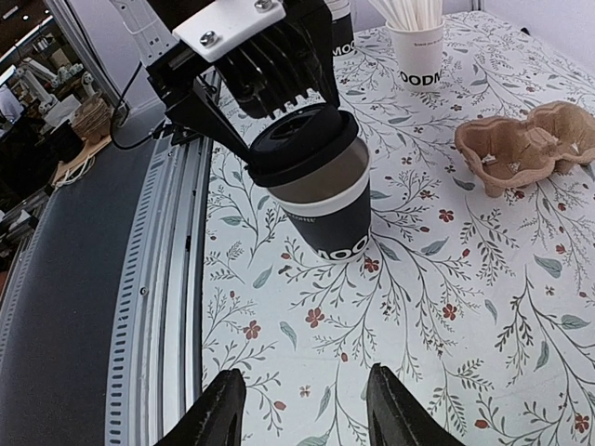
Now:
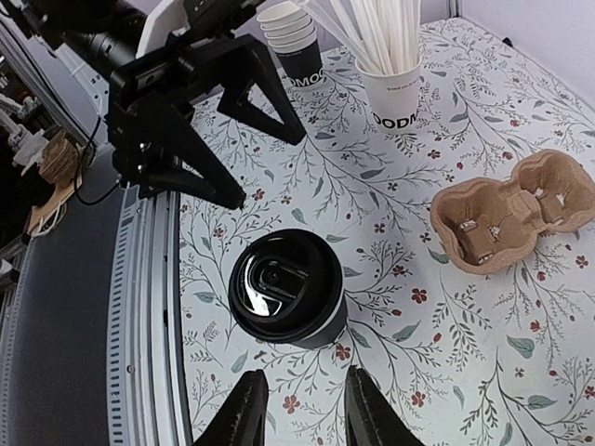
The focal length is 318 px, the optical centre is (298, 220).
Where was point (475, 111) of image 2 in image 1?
[494, 79]
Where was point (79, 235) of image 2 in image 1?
[105, 181]
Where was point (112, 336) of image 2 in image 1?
[128, 264]
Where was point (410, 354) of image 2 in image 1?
[440, 267]
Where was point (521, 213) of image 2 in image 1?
[538, 143]
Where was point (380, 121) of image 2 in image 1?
[407, 78]
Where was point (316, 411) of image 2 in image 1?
[342, 324]
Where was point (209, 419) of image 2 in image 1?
[223, 337]
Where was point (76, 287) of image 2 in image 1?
[97, 225]
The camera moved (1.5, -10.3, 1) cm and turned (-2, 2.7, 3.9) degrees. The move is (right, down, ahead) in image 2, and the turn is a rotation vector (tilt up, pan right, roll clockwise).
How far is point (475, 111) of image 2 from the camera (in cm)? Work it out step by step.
In image 1: (494, 79)
Lens distortion: too large to triangulate
Depth ≈ 41.4 cm
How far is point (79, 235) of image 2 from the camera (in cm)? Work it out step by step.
In image 1: (105, 181)
Lens distortion: too large to triangulate
Depth ≈ 54.0 cm
